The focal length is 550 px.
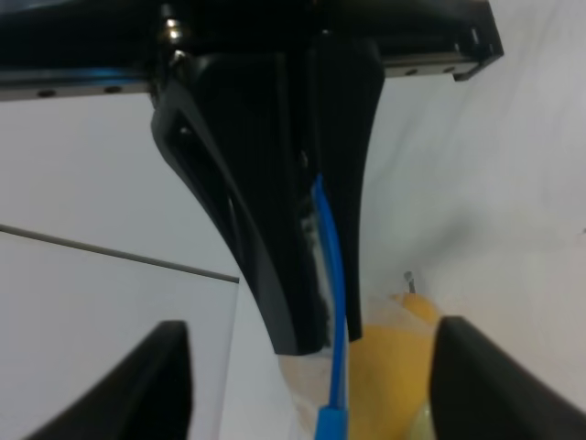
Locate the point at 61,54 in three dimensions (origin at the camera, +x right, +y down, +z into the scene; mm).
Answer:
(-58, -41, 137)

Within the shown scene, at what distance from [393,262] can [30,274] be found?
1.060 ft

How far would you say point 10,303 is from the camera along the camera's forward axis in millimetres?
483

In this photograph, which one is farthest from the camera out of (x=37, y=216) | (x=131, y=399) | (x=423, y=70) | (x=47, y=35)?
(x=37, y=216)

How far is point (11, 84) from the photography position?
0.443ft

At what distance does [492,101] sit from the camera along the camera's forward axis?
332 mm

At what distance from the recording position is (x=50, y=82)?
0.455 feet

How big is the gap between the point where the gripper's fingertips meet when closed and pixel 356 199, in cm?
4.8

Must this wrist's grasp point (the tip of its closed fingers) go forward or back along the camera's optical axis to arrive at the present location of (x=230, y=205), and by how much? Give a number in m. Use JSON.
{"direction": "forward", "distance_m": 0.045}

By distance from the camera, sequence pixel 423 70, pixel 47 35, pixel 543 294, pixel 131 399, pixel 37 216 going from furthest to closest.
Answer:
pixel 37 216 → pixel 543 294 → pixel 423 70 → pixel 47 35 → pixel 131 399

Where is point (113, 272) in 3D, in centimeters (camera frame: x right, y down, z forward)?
(-17.7, 4.7, 53.4)

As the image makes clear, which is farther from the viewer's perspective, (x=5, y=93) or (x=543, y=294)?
(x=543, y=294)

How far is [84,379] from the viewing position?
0.502 m

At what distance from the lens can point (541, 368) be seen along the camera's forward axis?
0.266 m

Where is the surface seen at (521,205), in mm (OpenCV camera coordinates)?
(119, -9, 297)

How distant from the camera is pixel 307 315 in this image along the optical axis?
0.152m

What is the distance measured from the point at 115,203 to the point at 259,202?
43.8cm

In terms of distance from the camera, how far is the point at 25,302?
48.9cm

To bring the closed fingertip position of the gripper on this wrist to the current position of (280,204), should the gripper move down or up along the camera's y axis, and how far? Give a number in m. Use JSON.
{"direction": "up", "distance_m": 0.035}

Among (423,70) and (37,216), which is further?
(37,216)

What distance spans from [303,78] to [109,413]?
93 mm

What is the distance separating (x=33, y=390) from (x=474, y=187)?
0.397 meters

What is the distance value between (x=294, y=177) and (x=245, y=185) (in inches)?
0.52

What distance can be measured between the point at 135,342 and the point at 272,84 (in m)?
0.447

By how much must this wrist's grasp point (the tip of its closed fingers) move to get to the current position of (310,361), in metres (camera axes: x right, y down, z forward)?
(0.000, 0.011, 0.041)

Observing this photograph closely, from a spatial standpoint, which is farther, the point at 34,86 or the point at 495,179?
the point at 495,179

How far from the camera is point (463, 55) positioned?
18.7cm
